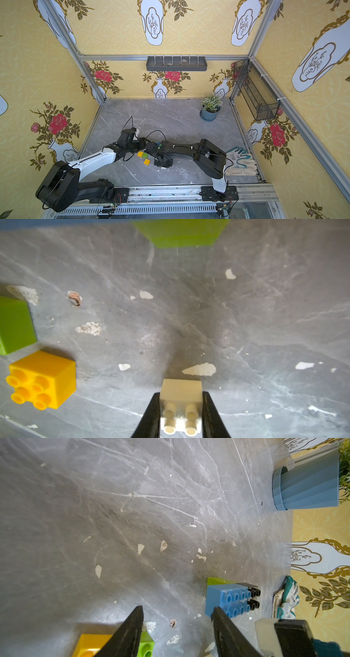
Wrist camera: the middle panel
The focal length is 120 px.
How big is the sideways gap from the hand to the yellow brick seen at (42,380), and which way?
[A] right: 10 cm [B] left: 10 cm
B
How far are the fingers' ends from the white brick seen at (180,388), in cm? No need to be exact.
1 cm
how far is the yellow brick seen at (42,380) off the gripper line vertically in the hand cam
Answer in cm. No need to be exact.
up: 2 cm
